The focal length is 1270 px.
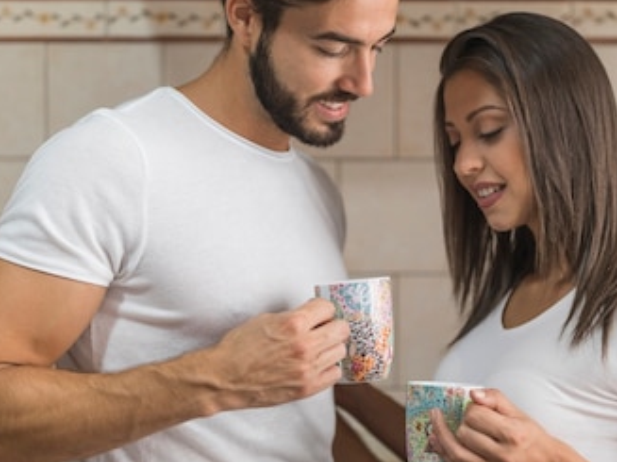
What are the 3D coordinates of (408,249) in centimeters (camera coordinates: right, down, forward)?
(16, 3, 203)

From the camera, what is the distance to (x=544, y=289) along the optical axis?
1.30 metres

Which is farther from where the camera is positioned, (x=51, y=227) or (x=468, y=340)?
(x=468, y=340)

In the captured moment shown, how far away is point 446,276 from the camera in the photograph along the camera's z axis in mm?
2036

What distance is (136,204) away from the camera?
1.17 m

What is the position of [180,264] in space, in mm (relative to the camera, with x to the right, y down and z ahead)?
(-120, 32, 1196)

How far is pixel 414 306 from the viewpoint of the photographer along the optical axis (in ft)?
6.69

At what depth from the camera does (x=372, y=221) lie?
6.67 ft

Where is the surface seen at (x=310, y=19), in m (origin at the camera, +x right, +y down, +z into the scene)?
(0.00, -0.20, 1.19)

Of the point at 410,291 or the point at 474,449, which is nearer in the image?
the point at 474,449

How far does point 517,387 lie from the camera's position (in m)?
1.21

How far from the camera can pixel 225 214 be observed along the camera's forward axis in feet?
4.02

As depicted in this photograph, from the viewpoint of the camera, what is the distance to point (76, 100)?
6.69ft

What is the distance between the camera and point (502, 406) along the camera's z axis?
1.11 metres

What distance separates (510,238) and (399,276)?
0.67 metres

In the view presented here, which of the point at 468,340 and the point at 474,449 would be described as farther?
the point at 468,340

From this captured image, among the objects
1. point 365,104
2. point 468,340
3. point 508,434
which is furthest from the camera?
point 365,104

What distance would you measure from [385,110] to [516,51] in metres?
0.80

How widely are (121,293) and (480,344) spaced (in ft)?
1.22

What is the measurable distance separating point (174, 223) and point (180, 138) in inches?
3.5

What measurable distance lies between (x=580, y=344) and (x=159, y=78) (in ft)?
3.40

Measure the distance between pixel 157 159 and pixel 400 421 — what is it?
463 mm

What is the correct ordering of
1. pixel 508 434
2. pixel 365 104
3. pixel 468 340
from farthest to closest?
pixel 365 104, pixel 468 340, pixel 508 434
